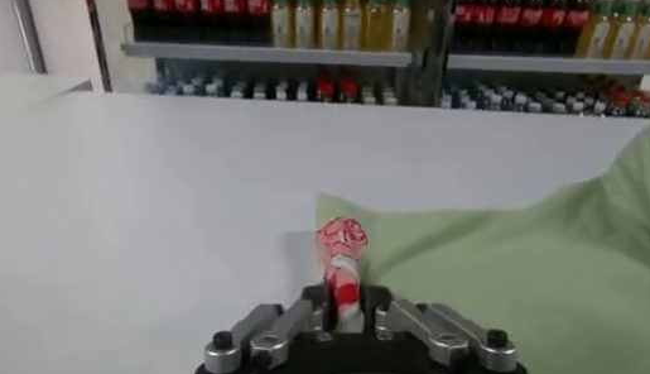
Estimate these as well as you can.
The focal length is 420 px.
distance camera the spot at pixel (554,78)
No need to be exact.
About 5 ft
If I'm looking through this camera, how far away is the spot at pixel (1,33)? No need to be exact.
About 6 ft
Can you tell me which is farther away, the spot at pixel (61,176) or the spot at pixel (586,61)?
The spot at pixel (586,61)
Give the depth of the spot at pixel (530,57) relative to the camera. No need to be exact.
About 4 ft
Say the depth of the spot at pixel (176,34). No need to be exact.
About 4 ft
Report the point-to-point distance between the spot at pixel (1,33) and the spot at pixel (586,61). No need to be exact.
About 7 ft
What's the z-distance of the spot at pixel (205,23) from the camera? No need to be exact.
About 4 ft
